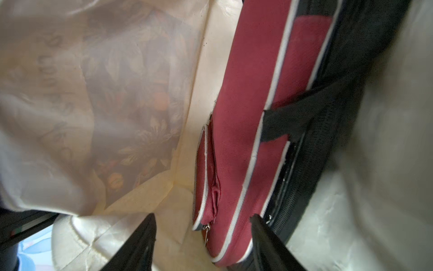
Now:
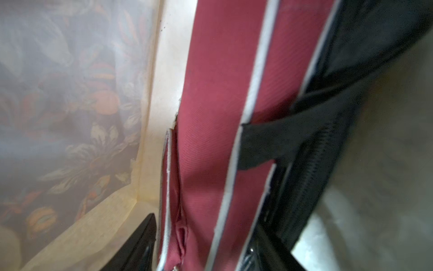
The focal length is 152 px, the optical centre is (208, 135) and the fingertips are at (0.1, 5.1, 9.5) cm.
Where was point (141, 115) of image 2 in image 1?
[183, 113]
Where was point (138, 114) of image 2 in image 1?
[181, 111]
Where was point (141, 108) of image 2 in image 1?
[183, 107]
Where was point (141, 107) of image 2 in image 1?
[183, 106]
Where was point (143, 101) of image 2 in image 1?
[186, 102]
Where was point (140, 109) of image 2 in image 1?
[183, 107]
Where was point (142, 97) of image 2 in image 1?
[185, 98]
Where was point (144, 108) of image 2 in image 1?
[186, 107]
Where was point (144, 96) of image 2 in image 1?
[186, 98]
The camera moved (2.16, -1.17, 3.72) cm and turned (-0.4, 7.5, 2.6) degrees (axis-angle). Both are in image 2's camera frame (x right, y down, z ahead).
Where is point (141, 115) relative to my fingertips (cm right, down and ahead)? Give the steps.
In image 1: (183, 113)
Lens distortion: small
Without the rotation = (183, 113) rotated by (0.4, -7.5, -2.6) degrees = (161, 113)
Disparity in x = 161 - 141 = 20 px
Pixels from centre = 161 - 208 = -47 px
Depth = (focal length · move right - pixels from centre · move ahead) / disparity = (152 · 2.16 - (-47) · 3.72) / 20 = (328.32 - (-174.84)) / 20 = 503.16 / 20 = 25.2 cm
Right of the camera ≈ -11.0 cm
Down from the camera ≈ -3.1 cm
Offset = (right, down, depth) - fingertips = (-11.0, -3.1, 25.2) - (0.1, 5.1, 9.5) = (-11.1, -8.2, 15.7) cm
Between the fingers? no
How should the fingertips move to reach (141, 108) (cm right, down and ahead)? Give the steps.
In image 1: (183, 107)
Lens distortion: small
Without the rotation = (183, 107) rotated by (0.4, -7.5, -2.6) degrees = (161, 107)
Disparity in x = 161 - 141 = 20 px
Pixels from centre = 161 - 208 = -47 px
Depth = (focal length · move right - pixels from centre · move ahead) / disparity = (152 · 2.16 - (-47) · 3.72) / 20 = (328.32 - (-174.84)) / 20 = 503.16 / 20 = 25.2 cm
Right of the camera ≈ -11.1 cm
Down from the camera ≈ -4.2 cm
Offset = (right, down, depth) - fingertips = (-11.1, -4.2, 25.2) - (0.1, 5.1, 9.5) = (-11.2, -9.3, 15.7) cm
Between the fingers? no
